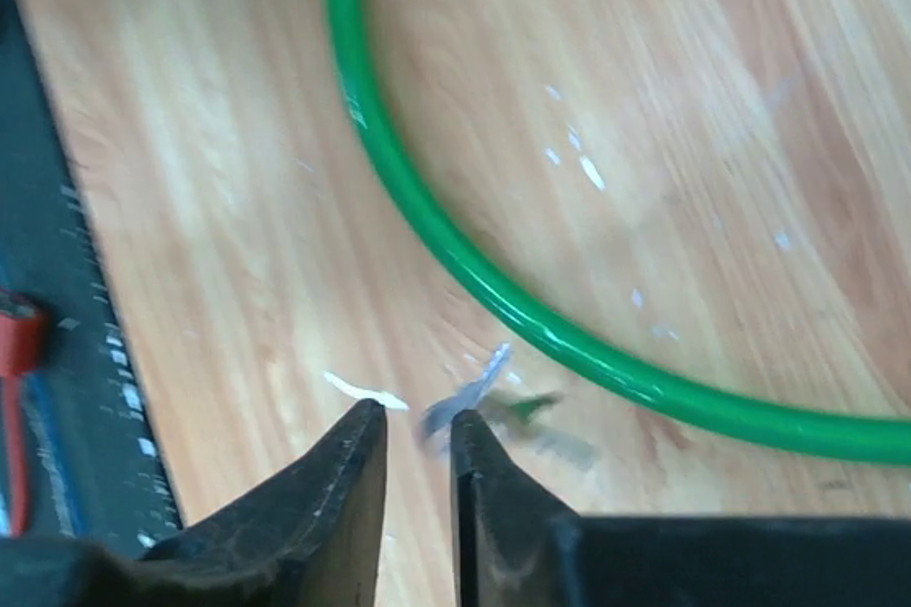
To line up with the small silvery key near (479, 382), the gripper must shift right.
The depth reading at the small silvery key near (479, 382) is 22 cm.
